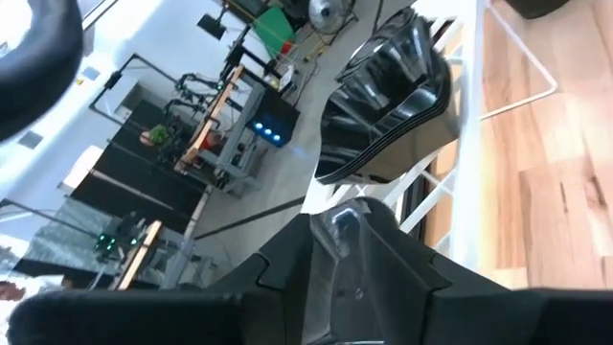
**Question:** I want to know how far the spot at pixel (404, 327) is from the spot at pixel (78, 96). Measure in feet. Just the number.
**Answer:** 13.2

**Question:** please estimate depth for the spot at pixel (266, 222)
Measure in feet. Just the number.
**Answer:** 9.0

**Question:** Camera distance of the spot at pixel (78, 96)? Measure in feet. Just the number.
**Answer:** 10.4

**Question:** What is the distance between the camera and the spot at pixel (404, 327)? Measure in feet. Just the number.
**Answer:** 0.2

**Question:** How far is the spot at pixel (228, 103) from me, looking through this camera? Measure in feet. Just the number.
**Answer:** 11.2

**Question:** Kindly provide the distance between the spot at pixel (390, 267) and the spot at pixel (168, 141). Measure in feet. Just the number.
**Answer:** 12.0

